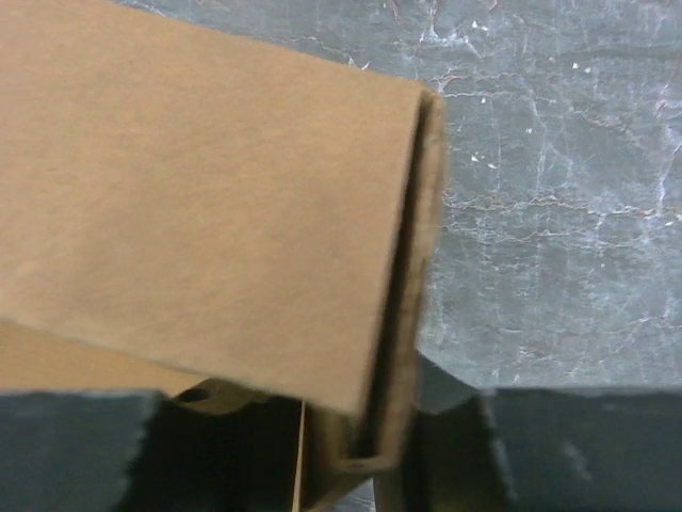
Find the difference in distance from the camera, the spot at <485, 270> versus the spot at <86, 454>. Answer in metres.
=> 0.200 m
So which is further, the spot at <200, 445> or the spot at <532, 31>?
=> The spot at <532, 31>
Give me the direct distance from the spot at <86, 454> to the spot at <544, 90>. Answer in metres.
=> 0.263 m
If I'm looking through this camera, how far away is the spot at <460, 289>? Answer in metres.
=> 0.230 m
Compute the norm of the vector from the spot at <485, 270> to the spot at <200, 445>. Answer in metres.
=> 0.209 m
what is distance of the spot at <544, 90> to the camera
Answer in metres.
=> 0.231 m
